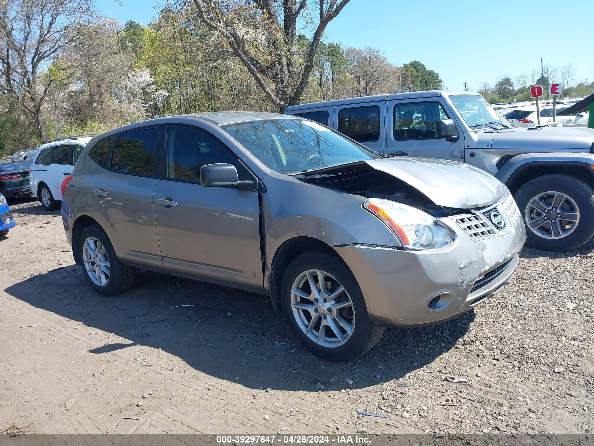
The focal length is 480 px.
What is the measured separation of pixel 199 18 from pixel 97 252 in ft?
37.4

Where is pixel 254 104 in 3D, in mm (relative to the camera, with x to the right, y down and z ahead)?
(-1909, -5294, 21531)

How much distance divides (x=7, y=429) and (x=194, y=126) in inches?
111

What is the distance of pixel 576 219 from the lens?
5699 millimetres

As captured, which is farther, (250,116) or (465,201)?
(250,116)

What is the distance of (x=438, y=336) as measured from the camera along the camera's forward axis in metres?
3.91

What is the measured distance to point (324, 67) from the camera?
128 ft

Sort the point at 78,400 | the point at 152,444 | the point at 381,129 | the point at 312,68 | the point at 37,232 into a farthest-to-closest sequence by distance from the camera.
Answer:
the point at 312,68, the point at 37,232, the point at 381,129, the point at 78,400, the point at 152,444

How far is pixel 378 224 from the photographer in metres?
3.25

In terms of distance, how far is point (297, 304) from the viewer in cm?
372

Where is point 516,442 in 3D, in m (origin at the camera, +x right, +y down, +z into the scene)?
(1.20, 1.20, 2.62)

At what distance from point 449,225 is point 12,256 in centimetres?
753

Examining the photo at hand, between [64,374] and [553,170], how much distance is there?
5.84 metres

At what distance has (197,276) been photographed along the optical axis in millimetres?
4496

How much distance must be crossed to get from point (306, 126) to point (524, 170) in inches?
119

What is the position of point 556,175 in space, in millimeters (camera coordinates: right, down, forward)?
(3165, -580, 5840)

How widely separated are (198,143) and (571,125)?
78.1 feet

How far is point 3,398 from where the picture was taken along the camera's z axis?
3594 millimetres

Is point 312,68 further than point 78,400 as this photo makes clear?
Yes

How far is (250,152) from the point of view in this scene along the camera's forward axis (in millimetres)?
4125

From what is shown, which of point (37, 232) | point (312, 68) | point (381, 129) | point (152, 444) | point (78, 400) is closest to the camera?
point (152, 444)

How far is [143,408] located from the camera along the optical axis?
328 cm

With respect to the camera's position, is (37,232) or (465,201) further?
(37,232)
